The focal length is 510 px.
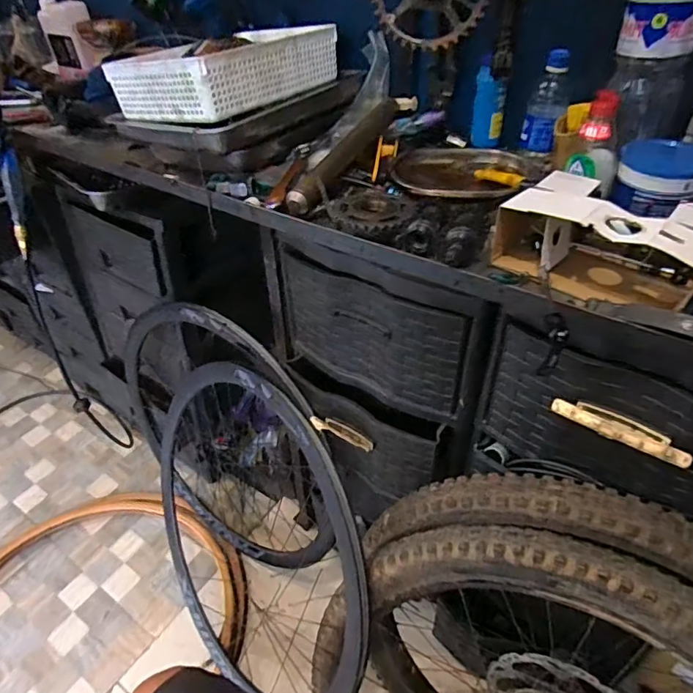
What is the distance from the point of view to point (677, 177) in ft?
1.970

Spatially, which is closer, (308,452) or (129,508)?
(308,452)

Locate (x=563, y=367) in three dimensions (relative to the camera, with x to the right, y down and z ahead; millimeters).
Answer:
(243, 23, 570)

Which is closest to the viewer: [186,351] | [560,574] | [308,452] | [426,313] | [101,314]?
[560,574]

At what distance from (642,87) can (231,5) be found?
28.87 inches

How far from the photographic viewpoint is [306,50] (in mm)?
816

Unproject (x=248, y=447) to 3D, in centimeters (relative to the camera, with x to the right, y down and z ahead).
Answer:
(-24.5, 25.5, 127.6)

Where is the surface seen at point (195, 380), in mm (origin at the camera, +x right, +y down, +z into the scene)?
(-291, 65, 977)

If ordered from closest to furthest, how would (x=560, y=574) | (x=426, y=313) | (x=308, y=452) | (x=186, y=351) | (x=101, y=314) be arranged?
(x=560, y=574)
(x=426, y=313)
(x=308, y=452)
(x=186, y=351)
(x=101, y=314)

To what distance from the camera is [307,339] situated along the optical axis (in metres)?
0.833

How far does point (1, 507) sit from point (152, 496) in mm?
375

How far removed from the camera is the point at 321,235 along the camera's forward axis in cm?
67.9

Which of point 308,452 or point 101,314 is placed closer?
point 308,452

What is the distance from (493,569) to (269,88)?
0.748 metres

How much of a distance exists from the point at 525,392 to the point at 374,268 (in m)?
0.244

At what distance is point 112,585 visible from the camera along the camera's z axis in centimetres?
117.6

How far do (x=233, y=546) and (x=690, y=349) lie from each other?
1.041m

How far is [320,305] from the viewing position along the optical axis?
757 mm

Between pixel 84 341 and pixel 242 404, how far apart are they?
0.629 meters

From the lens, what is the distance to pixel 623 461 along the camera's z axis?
0.606 meters

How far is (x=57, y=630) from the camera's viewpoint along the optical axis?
1097 millimetres

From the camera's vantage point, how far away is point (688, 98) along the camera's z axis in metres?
0.658

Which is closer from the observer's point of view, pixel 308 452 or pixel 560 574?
pixel 560 574
